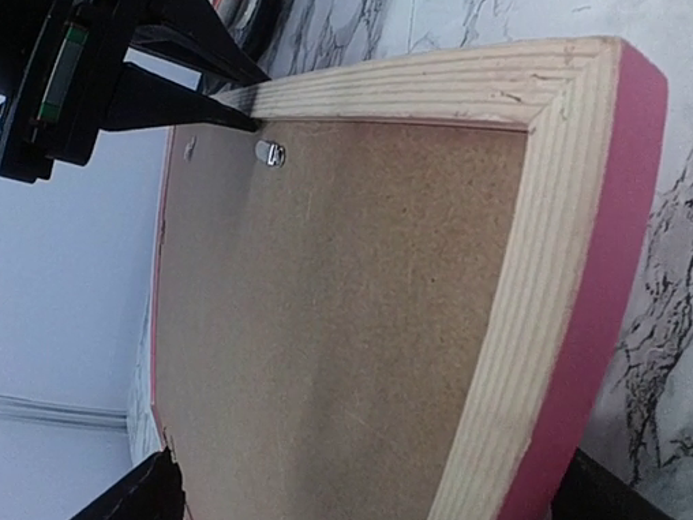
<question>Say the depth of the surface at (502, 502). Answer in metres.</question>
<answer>0.068 metres</answer>
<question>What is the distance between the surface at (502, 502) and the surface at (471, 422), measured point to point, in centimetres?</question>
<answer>1.6 centimetres</answer>
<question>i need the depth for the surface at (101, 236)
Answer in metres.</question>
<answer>0.641 metres</answer>
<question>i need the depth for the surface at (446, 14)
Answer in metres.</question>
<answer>0.181 metres</answer>
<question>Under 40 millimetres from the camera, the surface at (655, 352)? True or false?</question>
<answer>False</answer>
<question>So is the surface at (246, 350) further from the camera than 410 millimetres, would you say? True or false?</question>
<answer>False</answer>
